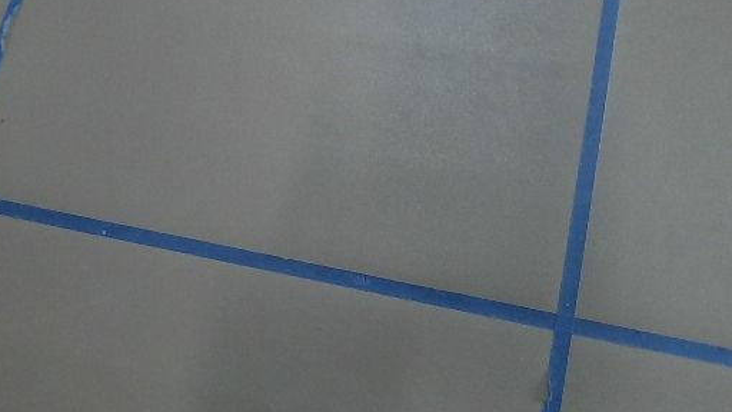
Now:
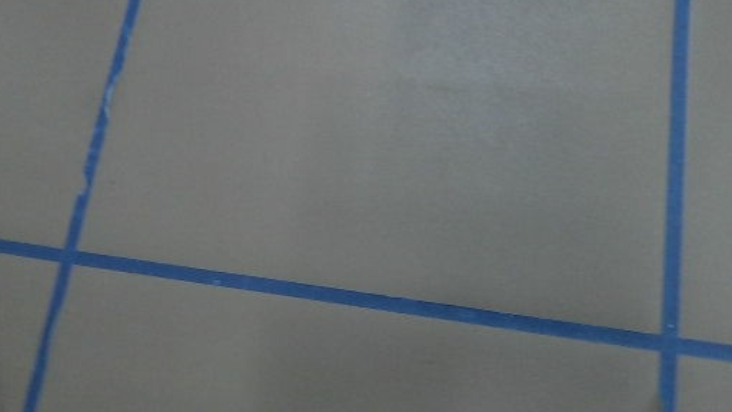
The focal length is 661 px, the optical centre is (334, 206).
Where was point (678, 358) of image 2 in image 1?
[572, 338]
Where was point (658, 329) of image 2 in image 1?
[555, 308]
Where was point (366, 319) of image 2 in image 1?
[259, 281]
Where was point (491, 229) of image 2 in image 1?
[396, 195]
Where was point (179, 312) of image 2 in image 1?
[62, 262]
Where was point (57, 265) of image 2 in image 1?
out of view
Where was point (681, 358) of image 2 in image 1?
[575, 338]
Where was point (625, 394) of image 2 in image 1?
[517, 372]
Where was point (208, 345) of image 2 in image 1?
[90, 298]
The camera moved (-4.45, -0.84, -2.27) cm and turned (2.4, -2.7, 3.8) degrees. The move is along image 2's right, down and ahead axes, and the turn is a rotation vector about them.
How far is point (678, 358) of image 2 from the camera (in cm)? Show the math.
Same point in image 1: (572, 338)
Lens distortion: small
Without the rotation = (572, 338) rotated by (-2.4, 2.7, -3.8) degrees = (620, 352)
Disparity in x = 620 - 678 = -58 px
Pixels from centre = 620 - 334 = 286 px
Depth = (focal length * move right - pixels from centre * move ahead) / disparity = (661 * (-4.45) - 286 * (-2.27)) / (-58) = (-2941.45 - (-649.22)) / (-58) = -2292.23 / (-58) = 39.5 cm
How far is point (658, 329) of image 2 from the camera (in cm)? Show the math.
Same point in image 1: (555, 308)
Lens distortion: small
Without the rotation = (555, 308) rotated by (-2.4, 2.7, -3.8) degrees = (599, 322)
Disparity in x = 599 - 658 = -59 px
Pixels from centre = 599 - 334 = 265 px
Depth = (focal length * move right - pixels from centre * move ahead) / disparity = (661 * (-4.45) - 265 * (-2.27)) / (-59) = (-2941.45 - (-601.55)) / (-59) = -2339.9 / (-59) = 39.7 cm
